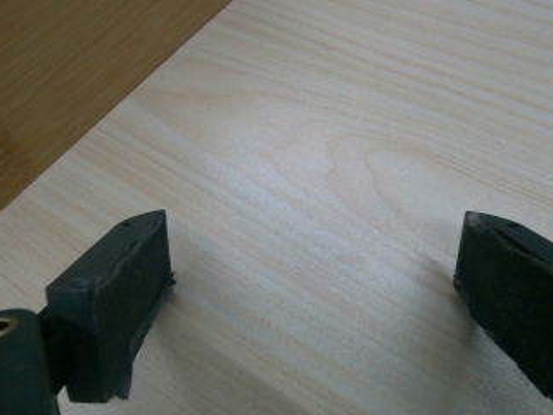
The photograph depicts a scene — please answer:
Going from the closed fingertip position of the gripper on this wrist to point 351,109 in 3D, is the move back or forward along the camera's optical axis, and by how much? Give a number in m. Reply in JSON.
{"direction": "forward", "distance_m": 0.022}

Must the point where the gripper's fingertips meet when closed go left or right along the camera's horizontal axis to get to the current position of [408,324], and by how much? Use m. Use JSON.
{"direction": "right", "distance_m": 0.024}

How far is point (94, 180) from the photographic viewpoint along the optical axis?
12.1 centimetres

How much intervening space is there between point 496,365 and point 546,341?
34 mm

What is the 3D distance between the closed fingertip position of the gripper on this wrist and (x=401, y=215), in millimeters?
28

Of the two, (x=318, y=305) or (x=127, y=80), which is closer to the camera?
(x=318, y=305)

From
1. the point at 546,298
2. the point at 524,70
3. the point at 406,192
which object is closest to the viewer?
the point at 546,298

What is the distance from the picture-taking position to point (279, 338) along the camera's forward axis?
0.096m

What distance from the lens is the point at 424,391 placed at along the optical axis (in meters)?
0.089

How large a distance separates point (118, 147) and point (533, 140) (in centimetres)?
14.0

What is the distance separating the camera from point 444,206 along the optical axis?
114 mm

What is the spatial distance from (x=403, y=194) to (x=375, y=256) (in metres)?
0.023

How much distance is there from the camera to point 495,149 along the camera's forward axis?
124 millimetres

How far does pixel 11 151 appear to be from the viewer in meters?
0.109

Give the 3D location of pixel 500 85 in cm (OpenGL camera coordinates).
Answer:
(8.4, 4.6, -13.9)

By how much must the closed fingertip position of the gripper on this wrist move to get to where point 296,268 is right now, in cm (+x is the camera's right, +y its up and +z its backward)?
(-0.4, -1.1, 0.7)

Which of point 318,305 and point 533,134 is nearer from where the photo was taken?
point 318,305

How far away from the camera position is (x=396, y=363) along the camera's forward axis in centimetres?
9.2

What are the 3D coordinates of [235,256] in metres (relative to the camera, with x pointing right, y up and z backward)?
(-0.012, -0.014, -0.107)

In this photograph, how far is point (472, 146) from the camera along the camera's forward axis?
12.5 cm

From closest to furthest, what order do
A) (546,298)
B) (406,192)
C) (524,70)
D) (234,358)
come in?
(546,298) → (234,358) → (406,192) → (524,70)

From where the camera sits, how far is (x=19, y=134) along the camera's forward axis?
0.358 feet

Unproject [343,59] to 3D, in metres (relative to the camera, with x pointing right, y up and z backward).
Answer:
(0.026, 0.058, -0.147)

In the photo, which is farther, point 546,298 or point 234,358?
point 234,358

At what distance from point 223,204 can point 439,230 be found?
0.212ft

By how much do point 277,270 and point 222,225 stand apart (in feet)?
0.071
